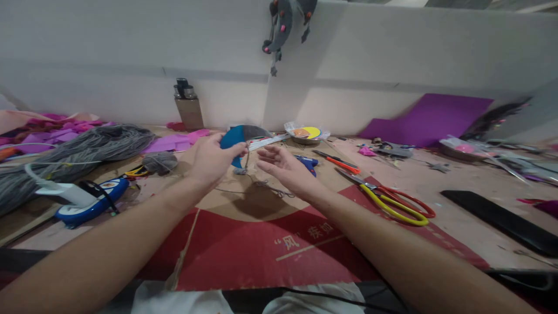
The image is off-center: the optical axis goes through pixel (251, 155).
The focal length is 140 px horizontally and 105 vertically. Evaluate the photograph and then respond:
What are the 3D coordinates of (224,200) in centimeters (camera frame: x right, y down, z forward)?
(-5.6, 12.1, 28.2)

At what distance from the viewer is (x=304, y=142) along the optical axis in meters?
0.547

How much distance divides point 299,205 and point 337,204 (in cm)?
10.4

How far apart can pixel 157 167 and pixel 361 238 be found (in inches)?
16.09

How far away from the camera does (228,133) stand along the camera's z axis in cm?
24.4

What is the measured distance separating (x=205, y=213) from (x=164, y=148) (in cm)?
33.0

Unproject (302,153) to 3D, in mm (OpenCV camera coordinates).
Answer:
(178, -10, 489)

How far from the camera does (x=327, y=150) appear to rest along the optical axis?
517mm

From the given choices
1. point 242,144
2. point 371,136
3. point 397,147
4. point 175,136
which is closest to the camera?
point 242,144

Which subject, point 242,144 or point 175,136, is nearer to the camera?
point 242,144

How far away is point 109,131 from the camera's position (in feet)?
1.594

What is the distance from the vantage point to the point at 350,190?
339 millimetres

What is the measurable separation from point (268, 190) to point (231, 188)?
3.24 inches

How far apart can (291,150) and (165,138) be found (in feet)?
1.502

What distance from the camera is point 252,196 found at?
29.3cm

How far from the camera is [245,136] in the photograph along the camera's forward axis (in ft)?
0.833

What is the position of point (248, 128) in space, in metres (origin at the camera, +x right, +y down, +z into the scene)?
(-0.006, -0.065, 0.246)

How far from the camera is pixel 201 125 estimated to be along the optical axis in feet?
2.030

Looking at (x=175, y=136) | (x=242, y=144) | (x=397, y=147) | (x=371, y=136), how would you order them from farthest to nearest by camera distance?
1. (x=371, y=136)
2. (x=397, y=147)
3. (x=175, y=136)
4. (x=242, y=144)

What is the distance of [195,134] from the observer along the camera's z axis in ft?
1.802

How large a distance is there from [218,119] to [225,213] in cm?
55.7

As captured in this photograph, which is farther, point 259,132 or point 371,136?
point 371,136
